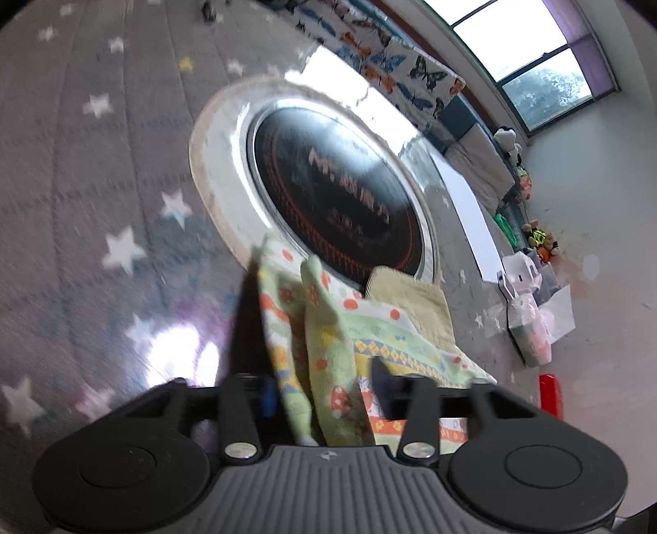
Input: Please verify whether the lens is less than 9 cm from pixel column 159, row 123. Answer yes or no.
Output: no
Input: Need depth of the yellow towel near column 414, row 296 from the camera. Round it. Answer in a sentence.
Output: The distance between the lens and the yellow towel near column 414, row 296 is 28 cm.
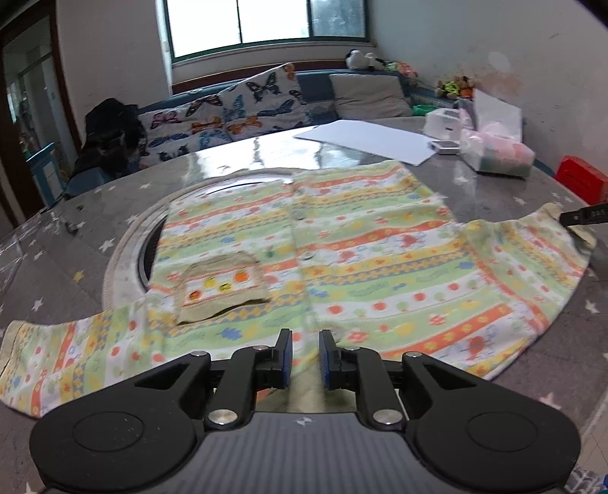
Input: Please verify whether the lens is less than 20 cm from the grey star-patterned table near column 94, row 236. Answer yes or no.
Output: no
Input: Need depth of pixel column 390, row 79 from the camera. Round it. Answer in a sentence.
Output: The distance between the lens and pixel column 390, row 79 is 186 cm.
